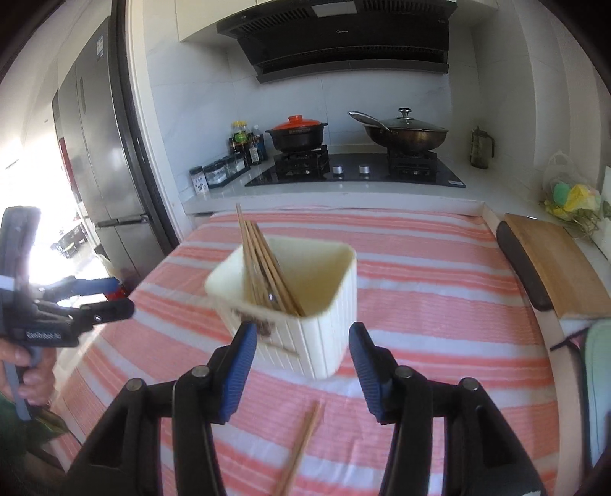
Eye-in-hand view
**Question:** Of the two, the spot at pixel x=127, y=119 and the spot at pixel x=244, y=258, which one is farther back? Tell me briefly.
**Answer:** the spot at pixel x=127, y=119

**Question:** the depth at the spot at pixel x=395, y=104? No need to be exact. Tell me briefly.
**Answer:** Roughly 84 centimeters from the viewpoint.

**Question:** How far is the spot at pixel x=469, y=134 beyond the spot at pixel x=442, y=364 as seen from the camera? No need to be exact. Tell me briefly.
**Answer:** About 53 centimeters.

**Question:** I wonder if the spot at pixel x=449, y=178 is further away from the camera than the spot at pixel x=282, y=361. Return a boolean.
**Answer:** True

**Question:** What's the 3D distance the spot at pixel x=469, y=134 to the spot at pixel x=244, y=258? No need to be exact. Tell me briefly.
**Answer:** Around 117 centimeters, point to point.

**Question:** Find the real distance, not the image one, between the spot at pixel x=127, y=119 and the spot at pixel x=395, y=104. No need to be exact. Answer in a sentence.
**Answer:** I get 112 centimeters.

